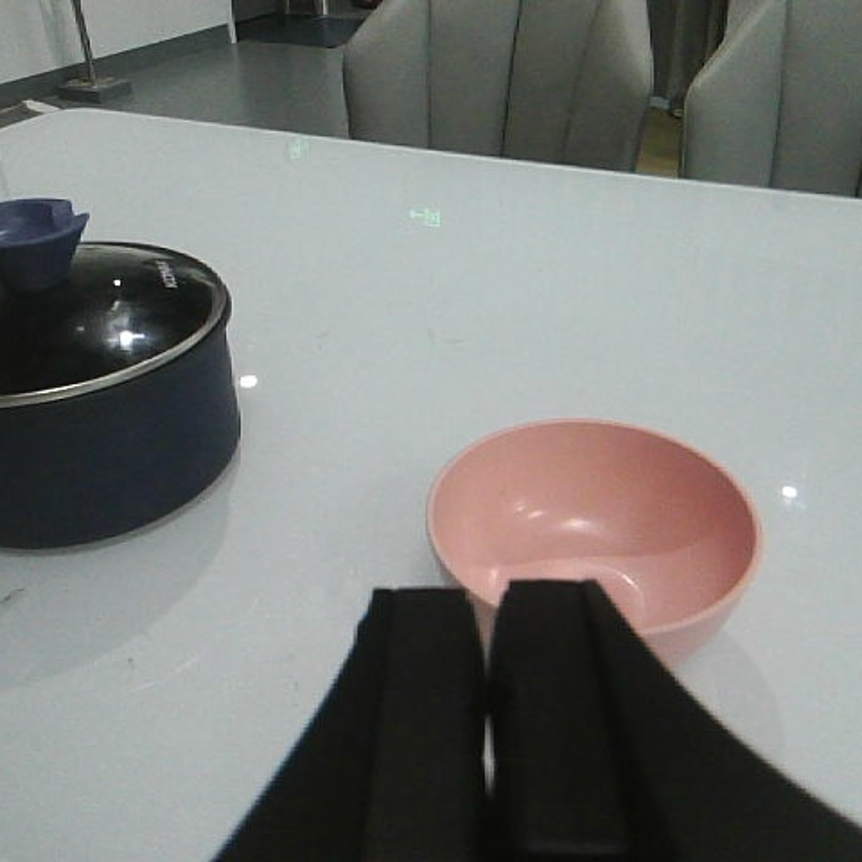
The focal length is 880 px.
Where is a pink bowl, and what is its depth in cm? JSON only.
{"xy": [611, 503], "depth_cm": 41.2}
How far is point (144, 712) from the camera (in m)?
0.348
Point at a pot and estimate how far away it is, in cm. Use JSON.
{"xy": [69, 412], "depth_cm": 37.9}
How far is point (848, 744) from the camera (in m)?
0.331
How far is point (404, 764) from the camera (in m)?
0.081
